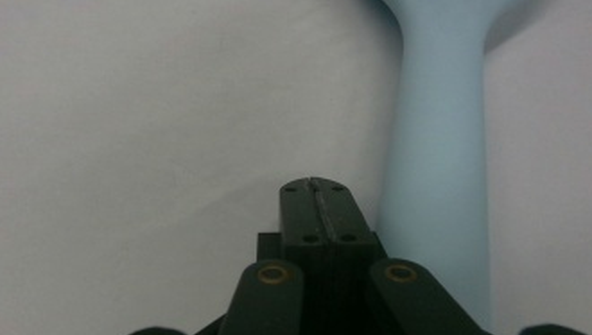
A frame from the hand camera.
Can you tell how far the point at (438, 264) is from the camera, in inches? 3.3 in
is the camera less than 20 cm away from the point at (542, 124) yes
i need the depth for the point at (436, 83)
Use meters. 0.093 m
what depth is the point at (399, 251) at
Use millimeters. 85 mm
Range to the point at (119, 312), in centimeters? 11.0 cm
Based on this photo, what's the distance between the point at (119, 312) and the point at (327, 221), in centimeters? 7.3 cm
